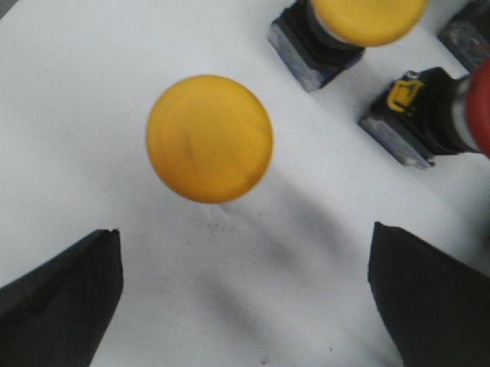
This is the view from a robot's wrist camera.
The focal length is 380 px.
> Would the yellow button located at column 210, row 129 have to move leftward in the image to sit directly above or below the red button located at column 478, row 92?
No.
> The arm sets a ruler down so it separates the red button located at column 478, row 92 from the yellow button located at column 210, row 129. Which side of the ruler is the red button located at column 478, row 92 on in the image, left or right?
Right.
